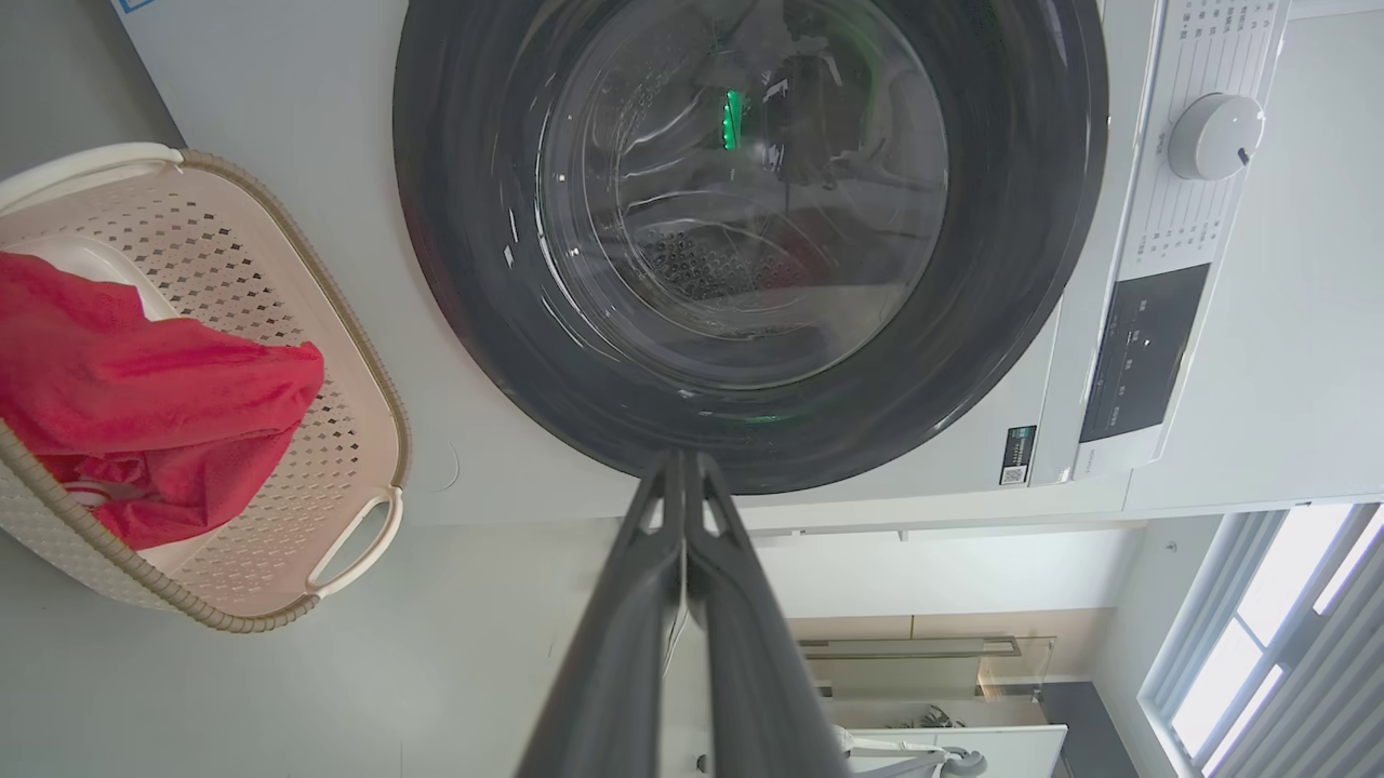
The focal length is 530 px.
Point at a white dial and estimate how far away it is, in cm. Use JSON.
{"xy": [1215, 135], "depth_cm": 30.8}
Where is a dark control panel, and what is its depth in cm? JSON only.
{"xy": [1141, 350], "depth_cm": 38.8}
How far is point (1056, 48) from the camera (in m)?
0.28
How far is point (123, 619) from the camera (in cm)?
35.9
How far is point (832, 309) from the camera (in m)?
0.42
